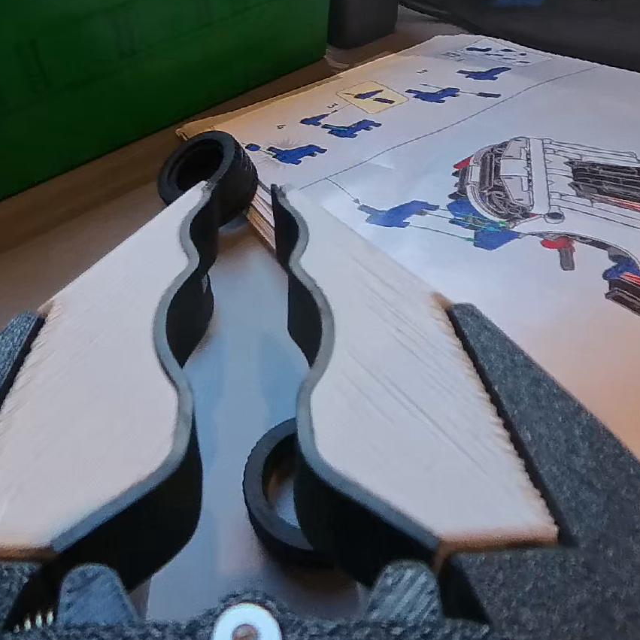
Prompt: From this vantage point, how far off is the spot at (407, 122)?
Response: Maybe 29.3 centimeters.

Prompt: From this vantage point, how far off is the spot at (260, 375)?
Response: Maybe 22.5 centimeters.

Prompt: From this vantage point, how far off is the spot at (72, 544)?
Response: Maybe 6.3 centimeters.

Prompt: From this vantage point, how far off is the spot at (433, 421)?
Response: Maybe 8.1 centimeters.

